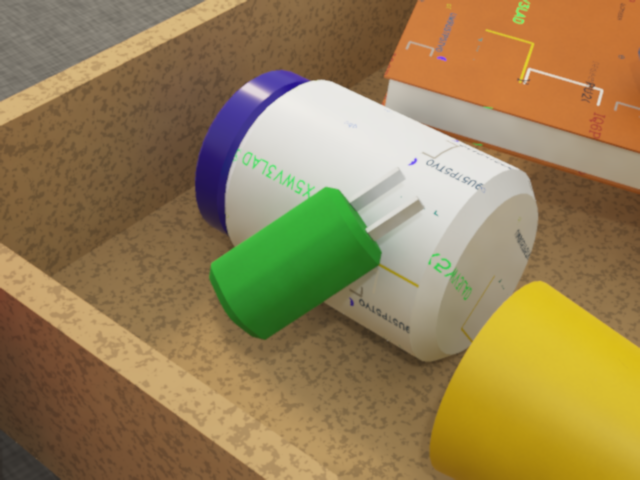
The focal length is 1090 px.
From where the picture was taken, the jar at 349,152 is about 14.0 inches away.
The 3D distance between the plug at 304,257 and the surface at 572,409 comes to 3.4 inches.
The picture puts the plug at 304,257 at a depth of 12.5 inches.
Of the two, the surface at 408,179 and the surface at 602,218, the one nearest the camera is the surface at 408,179.
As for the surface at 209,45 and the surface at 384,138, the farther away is the surface at 209,45.
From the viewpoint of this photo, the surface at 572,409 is 11.4 inches away.
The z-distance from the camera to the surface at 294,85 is 15.3 inches.
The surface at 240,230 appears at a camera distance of 14.9 inches.
